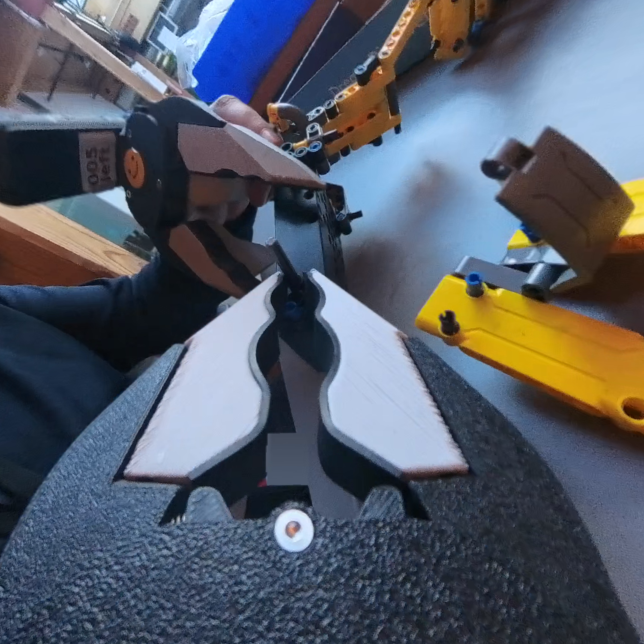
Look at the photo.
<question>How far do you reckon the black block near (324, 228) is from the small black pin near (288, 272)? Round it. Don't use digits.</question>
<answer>five centimetres</answer>
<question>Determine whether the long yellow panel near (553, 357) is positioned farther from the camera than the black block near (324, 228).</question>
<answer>no</answer>
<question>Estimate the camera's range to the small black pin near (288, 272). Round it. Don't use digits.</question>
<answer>fourteen centimetres</answer>
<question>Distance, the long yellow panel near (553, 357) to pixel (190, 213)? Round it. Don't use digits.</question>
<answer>twenty-two centimetres</answer>
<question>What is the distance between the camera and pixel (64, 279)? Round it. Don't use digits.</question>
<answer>seventy-seven centimetres</answer>
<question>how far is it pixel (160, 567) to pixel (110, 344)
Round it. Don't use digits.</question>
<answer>forty-two centimetres</answer>
